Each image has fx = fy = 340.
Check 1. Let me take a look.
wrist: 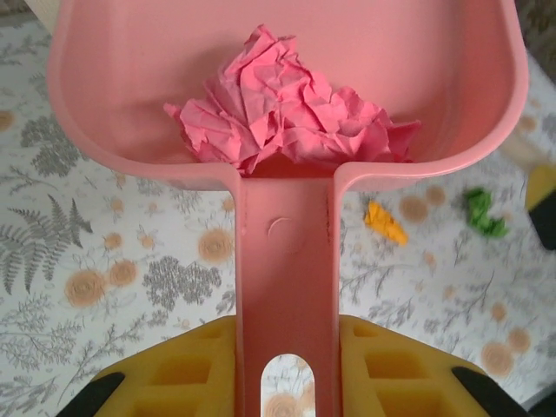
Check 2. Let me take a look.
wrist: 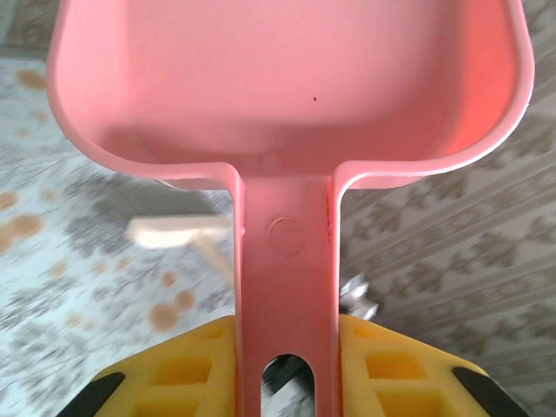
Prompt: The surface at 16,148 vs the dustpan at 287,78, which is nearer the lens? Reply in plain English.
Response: The nearer to the camera, of the surface at 16,148 and the dustpan at 287,78, is the dustpan at 287,78.

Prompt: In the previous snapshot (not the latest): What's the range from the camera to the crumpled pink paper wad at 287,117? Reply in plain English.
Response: From where the picture was taken, the crumpled pink paper wad at 287,117 is about 4.6 inches away.

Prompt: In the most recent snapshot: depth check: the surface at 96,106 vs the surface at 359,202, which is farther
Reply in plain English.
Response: Comparing how far the surface at 96,106 and the surface at 359,202 are from the camera, the farther is the surface at 359,202.

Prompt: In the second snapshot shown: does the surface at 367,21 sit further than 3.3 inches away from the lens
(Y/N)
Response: Y

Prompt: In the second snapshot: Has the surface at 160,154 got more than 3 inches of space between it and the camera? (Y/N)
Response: Y

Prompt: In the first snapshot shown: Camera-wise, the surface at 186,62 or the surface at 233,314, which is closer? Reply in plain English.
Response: Of the surface at 186,62 and the surface at 233,314, the camera is closer to the surface at 186,62.

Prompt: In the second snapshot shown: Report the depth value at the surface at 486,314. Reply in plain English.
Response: The distance between the lens and the surface at 486,314 is 23.8 inches.

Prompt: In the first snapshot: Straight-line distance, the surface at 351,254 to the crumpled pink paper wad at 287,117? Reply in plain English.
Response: The Euclidean distance from the surface at 351,254 to the crumpled pink paper wad at 287,117 measures 12.8 inches.

